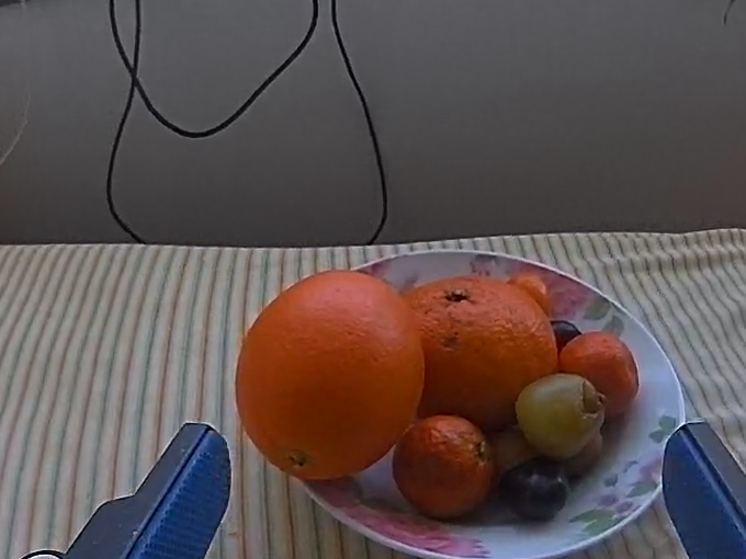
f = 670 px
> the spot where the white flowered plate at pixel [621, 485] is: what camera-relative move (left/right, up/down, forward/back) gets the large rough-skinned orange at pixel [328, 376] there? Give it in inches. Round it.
4 inches right, 2 inches down, 2 inches forward.
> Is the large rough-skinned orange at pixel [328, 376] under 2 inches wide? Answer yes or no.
No.
